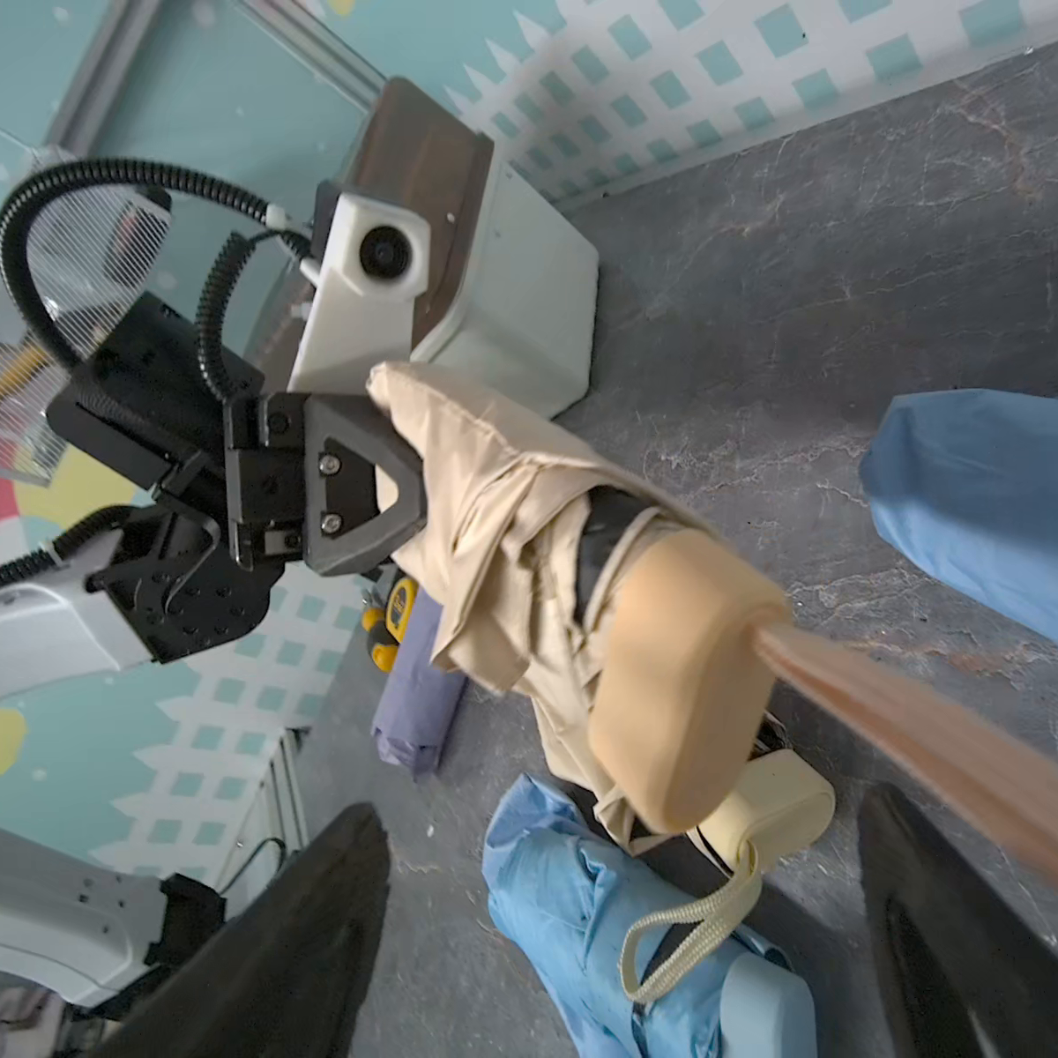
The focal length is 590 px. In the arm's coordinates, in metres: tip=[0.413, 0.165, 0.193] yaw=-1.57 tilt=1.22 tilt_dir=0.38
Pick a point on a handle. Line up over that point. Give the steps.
Handle: pixel (674, 677)
Spot straight below the gripper: (999, 901)
Offset right in the picture ≈ 0.011 m (measured in the arm's xy plane; from this camera angle, the point appears left of the landing spot)
Offset up in the picture ≈ 0.024 m
Picture right, in the arm's axes = (cos(yaw), sin(yaw)) = (cos(-1.57), sin(-1.57)) = (0.001, -1.000)
Picture up, in the arm's axes = (-sin(yaw), cos(yaw)) = (1.000, 0.001)
Move = offset right × picture right + offset up × picture up = 0.011 × (0.001, -1.000) + 0.024 × (1.000, 0.001) = (0.024, -0.011) m
New position = tip + move = (0.413, 0.165) + (0.024, -0.011) = (0.437, 0.154) m
Distance to move = √(0.024² + (-0.011)²) = 0.026 m
Lined up before moving (within 0.02 m)? 0.026 ≥ 0.02, so no
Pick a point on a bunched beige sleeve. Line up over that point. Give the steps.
Bunched beige sleeve: pixel (492, 476)
Spot straight below the gripper: (999, 901)
Offset right in the picture ≈ -0.025 m
Offset up in the picture ≈ 0.074 m
Picture right, in the arm's axes = (cos(yaw), sin(yaw)) = (cos(-1.57), sin(-1.57)) = (0.001, -1.000)
Picture up, in the arm's axes = (-sin(yaw), cos(yaw)) = (1.000, 0.001)
Move = offset right × picture right + offset up × picture up = -0.025 × (0.001, -1.000) + 0.074 × (1.000, 0.001) = (0.074, 0.025) m
New position = tip + move = (0.413, 0.165) + (0.074, 0.025) = (0.487, 0.190) m
Distance to move = √(0.074² + 0.025²) = 0.078 m
Lined up before moving (within 0.02 m)? 0.078 ≥ 0.02, so no
